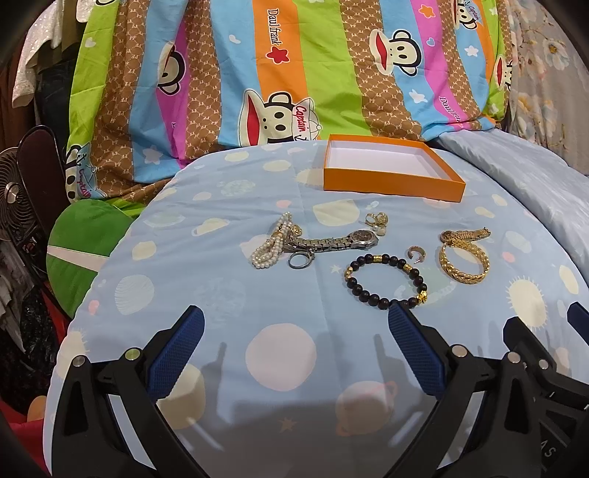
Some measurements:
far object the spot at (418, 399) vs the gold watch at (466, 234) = gold watch at (466, 234)
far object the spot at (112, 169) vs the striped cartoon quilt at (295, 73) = striped cartoon quilt at (295, 73)
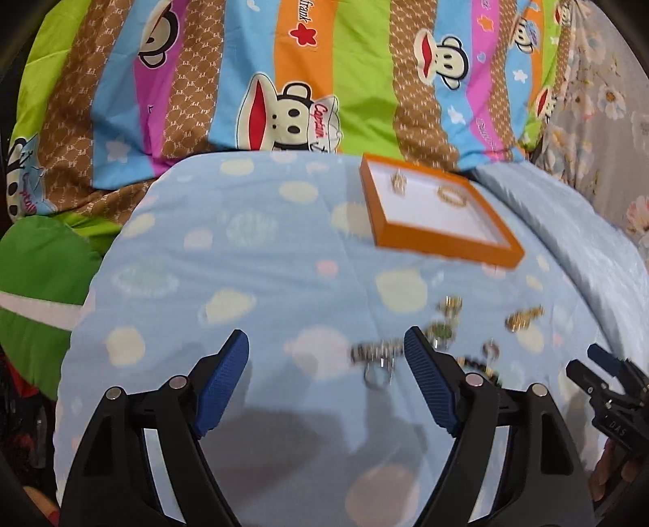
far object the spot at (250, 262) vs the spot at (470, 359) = spot at (250, 262)
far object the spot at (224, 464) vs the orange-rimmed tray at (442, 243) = orange-rimmed tray at (442, 243)
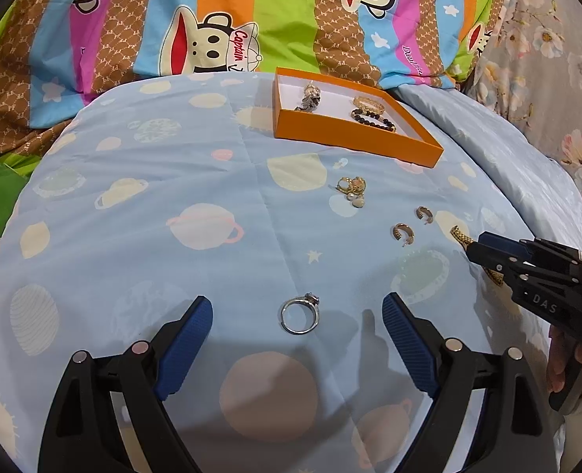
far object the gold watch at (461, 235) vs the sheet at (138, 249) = gold watch
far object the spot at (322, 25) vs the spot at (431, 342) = spot at (322, 25)
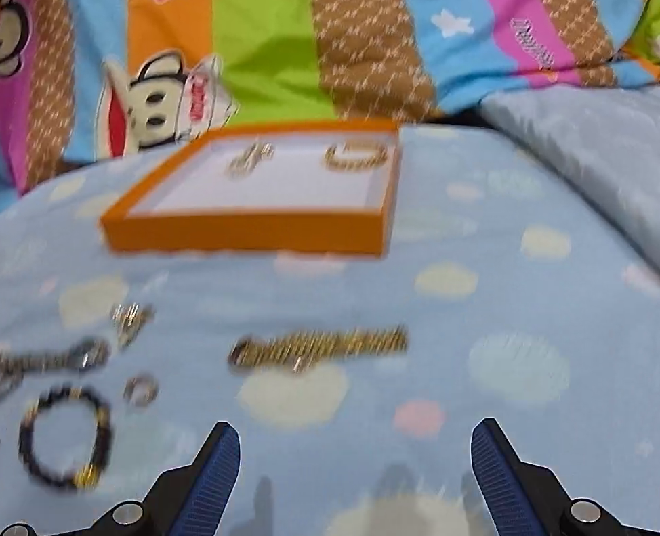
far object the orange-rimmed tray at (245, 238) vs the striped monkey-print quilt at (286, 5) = striped monkey-print quilt
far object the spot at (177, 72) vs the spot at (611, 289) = spot at (177, 72)
